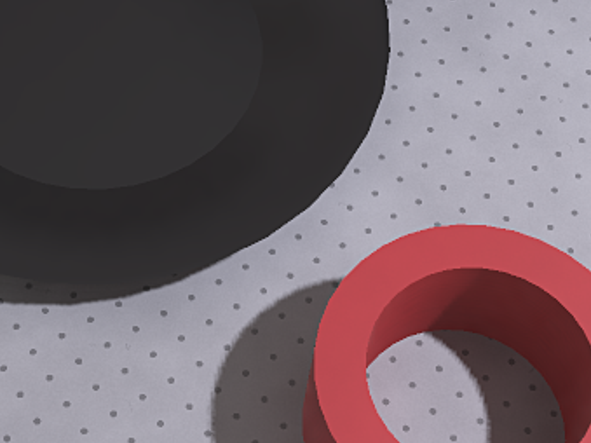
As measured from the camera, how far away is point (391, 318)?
52.3cm

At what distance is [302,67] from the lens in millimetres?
597

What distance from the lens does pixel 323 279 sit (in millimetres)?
561

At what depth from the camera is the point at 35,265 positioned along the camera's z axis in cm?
53.4

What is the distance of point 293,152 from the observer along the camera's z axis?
572mm
